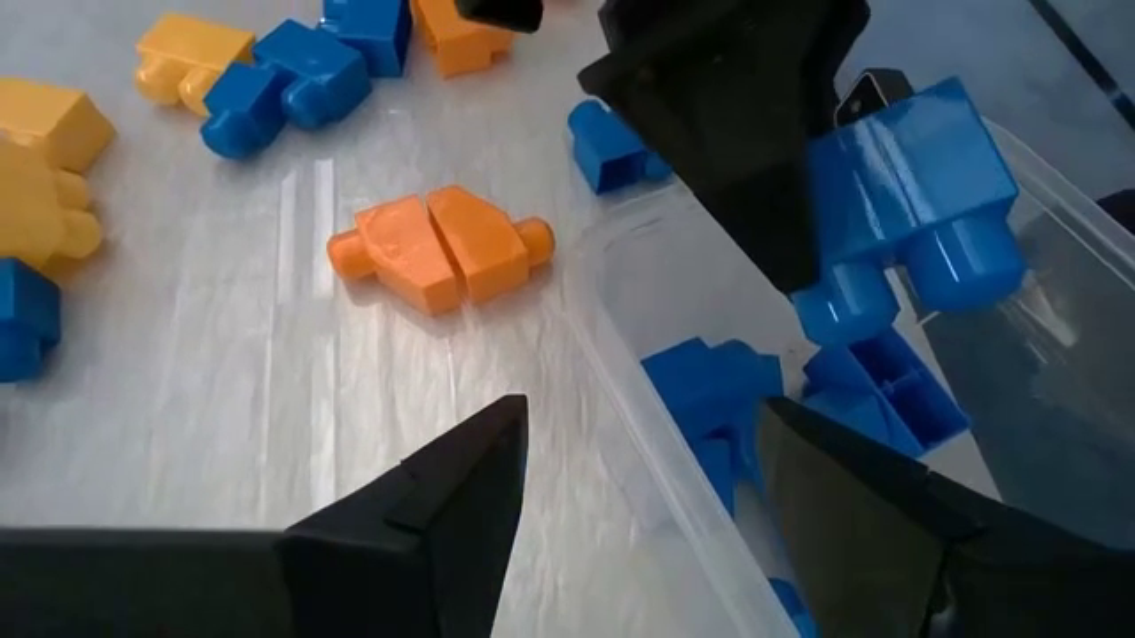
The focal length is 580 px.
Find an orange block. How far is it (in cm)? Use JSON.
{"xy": [467, 43], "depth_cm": 40.0}
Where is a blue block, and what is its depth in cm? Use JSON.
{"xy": [912, 188], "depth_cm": 14.3}
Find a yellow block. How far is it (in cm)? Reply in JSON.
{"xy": [54, 123], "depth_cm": 33.3}
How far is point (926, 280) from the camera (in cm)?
14.7
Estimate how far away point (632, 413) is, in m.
0.156
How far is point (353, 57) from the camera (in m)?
0.376
